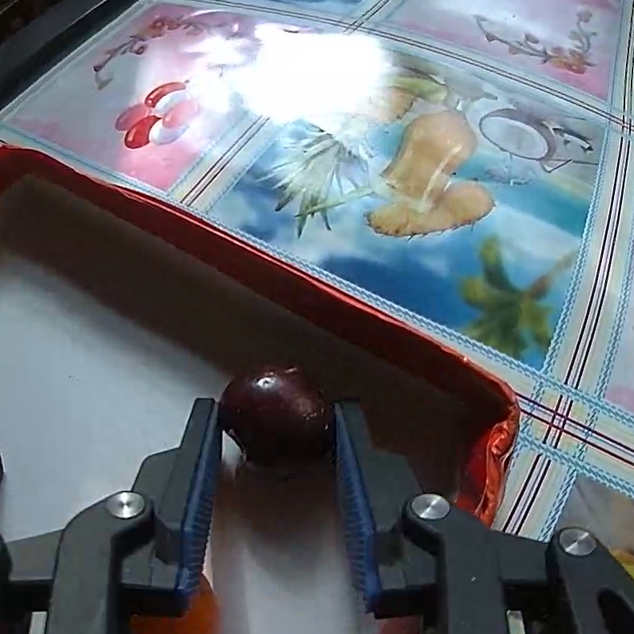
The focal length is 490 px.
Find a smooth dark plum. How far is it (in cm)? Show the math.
Location: (276, 417)
Endpoints: (220, 420), (332, 412)
Span in pixels = √((332 - 220)² + (420 - 412)²) = 112 px
Physical span ≈ 2.7 cm
Distance from the camera = focal length · physical span / span in pixels = 490 · 2.7 / 112 = 11.8 cm
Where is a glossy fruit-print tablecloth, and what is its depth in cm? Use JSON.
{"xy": [438, 148], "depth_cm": 17.7}
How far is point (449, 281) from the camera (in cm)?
14.8
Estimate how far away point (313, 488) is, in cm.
11.9
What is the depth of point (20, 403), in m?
0.142
